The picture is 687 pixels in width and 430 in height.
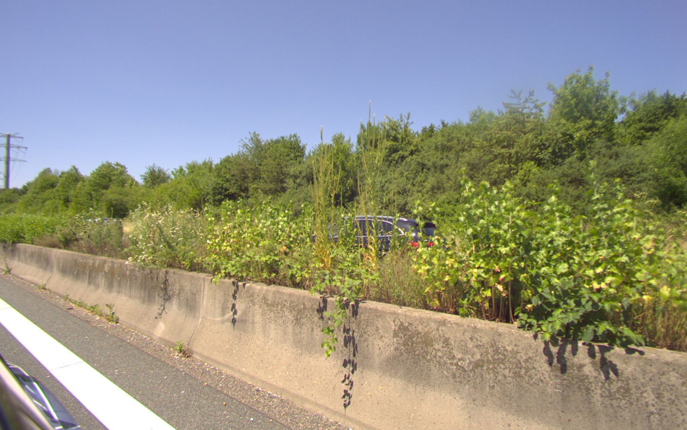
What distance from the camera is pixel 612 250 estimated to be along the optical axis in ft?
6.81

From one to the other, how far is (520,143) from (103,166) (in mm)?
82007

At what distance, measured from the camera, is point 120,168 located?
77173mm

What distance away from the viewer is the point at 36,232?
34.4 feet

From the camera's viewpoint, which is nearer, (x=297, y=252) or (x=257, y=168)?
(x=297, y=252)

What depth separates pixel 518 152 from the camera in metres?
25.8

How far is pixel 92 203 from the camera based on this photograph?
7466cm

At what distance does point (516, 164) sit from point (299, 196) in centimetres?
1942

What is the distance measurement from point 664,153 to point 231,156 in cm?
3994

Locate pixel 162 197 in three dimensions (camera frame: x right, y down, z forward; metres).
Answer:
(-28.80, -2.70, 58.08)

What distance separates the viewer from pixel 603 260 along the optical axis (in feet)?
6.88

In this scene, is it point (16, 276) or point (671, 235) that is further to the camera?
point (16, 276)

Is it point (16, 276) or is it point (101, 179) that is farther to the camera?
point (101, 179)

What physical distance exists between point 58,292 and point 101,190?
7997 centimetres

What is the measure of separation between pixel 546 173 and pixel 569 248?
23825 mm

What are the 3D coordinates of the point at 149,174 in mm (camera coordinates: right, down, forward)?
(-39346, -8000, 74149)

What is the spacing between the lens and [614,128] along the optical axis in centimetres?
2460

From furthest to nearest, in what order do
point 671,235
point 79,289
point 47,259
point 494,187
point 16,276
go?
point 16,276
point 47,259
point 79,289
point 494,187
point 671,235

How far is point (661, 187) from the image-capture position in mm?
20081

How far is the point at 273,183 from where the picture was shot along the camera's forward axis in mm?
43036

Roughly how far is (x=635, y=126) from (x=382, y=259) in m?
31.8

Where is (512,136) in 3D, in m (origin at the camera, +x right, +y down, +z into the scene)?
(11.53, -5.20, 25.41)

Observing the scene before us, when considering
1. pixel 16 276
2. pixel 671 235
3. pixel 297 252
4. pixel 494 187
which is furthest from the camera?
pixel 16 276
